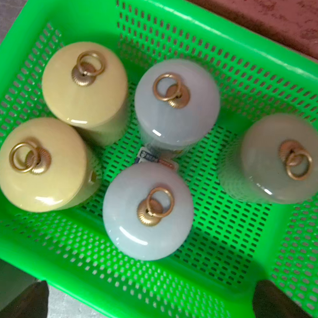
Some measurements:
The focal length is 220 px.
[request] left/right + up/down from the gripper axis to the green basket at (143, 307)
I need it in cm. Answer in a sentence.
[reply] Translate 0.3 centimeters to the left and 8.4 centimeters down.
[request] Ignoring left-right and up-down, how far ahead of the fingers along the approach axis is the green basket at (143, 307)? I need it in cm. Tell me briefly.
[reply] Roughly 5.0 centimeters.
